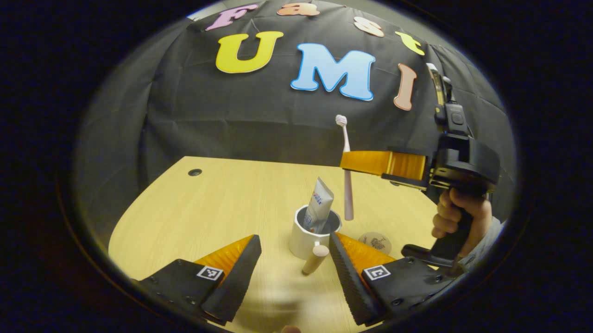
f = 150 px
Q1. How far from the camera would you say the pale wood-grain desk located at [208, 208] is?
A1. Roughly 0.336 m

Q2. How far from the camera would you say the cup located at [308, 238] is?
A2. Roughly 0.215 m

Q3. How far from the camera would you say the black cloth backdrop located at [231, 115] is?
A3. Roughly 0.611 m

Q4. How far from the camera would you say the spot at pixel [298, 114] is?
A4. Roughly 0.621 m

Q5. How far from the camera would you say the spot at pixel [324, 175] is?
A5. Roughly 0.611 m

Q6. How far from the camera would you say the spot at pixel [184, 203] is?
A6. Roughly 0.329 m

